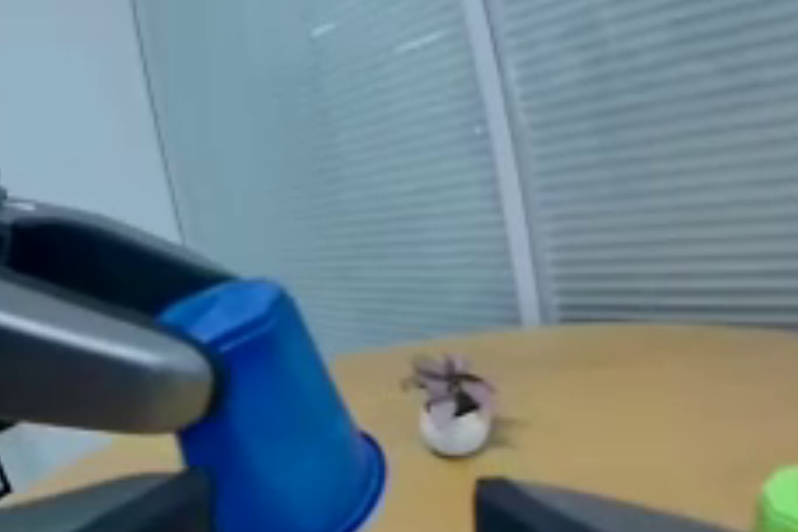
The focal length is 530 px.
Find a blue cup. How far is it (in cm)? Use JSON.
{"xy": [292, 470], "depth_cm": 13.1}
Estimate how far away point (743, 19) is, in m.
0.499
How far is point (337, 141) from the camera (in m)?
0.996
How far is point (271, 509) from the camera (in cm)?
12.8
